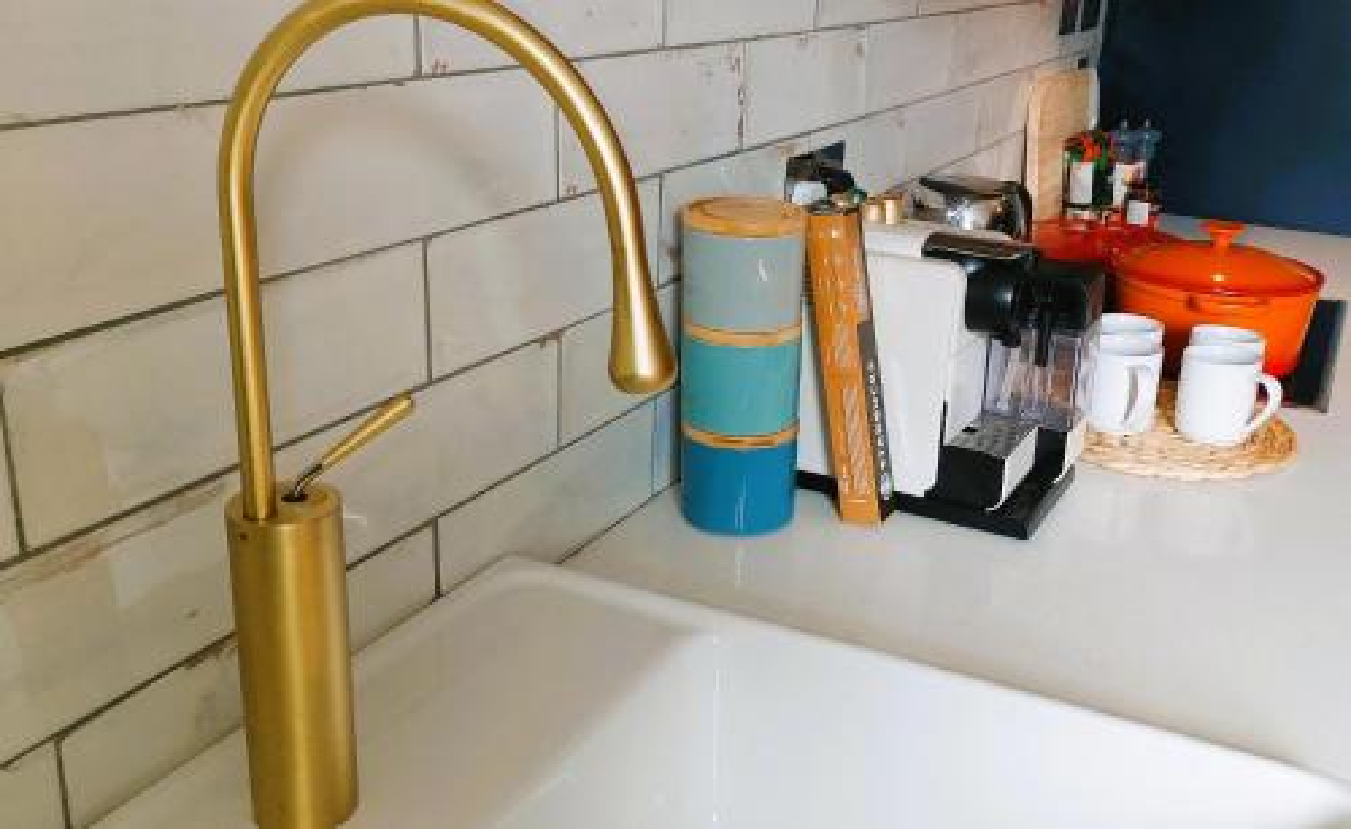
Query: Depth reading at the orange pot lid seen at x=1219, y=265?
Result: 2.50 m.
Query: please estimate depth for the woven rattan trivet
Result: 2.27 m.
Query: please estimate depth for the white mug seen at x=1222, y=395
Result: 2.27 m.
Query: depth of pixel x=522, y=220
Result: 1.83 m.
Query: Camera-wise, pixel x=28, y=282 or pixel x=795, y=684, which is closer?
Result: Pixel x=28, y=282.
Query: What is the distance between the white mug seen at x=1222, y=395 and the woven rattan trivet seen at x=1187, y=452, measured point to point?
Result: 0.07 m.
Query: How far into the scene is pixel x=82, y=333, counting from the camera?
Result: 1.48 m.
